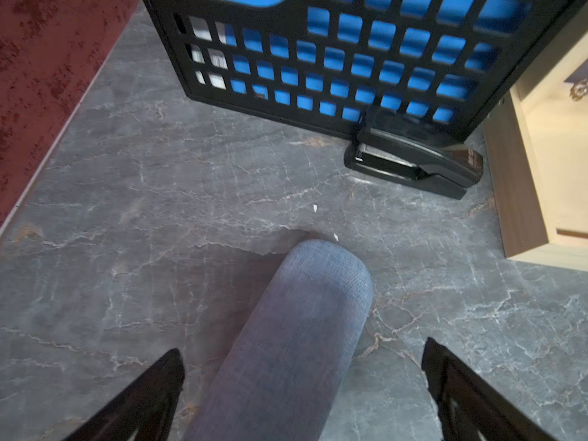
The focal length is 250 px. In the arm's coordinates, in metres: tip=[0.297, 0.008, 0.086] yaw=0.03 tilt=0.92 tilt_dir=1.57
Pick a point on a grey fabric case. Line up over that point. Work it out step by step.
Grey fabric case: pixel (291, 335)
Spot straight below the gripper: (303, 356)
Error right in the image ≈ -0.007 m
Error up in the image ≈ 0.009 m
Image right, in the arm's axes = (cos(yaw), sin(yaw)) = (cos(0.03), sin(0.03)) = (1.000, 0.030)
Image up, in the arm's axes = (-sin(yaw), cos(yaw)) = (-0.030, 1.000)
Move = error right × image right + error up × image up = -0.007 × (1.000, 0.030) + 0.009 × (-0.030, 1.000) = (-0.007, 0.009) m
Target = tip + move = (0.297, 0.008) + (-0.007, 0.009) = (0.290, 0.017) m
Distance to move = √((-0.007)² + 0.009²) = 0.011 m
Lined up already (within 0.02 m)? 0.011 < 0.02, so yes
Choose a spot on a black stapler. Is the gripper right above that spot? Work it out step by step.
Black stapler: pixel (414, 168)
Spot straight below the gripper: (303, 356)
Error right in the image ≈ 0.093 m
Error up in the image ≈ 0.128 m
Image right, in the arm's axes = (cos(yaw), sin(yaw)) = (cos(0.03), sin(0.03)) = (1.000, 0.030)
Image up, in the arm's axes = (-sin(yaw), cos(yaw)) = (-0.030, 1.000)
Move = error right × image right + error up × image up = 0.093 × (1.000, 0.030) + 0.128 × (-0.030, 1.000) = (0.089, 0.131) m
Target = tip + move = (0.297, 0.008) + (0.089, 0.131) = (0.386, 0.139) m
Distance to move = √(0.089² + 0.131²) = 0.158 m
Lined up (within 0.02 m)? 0.158 ≥ 0.02, so no
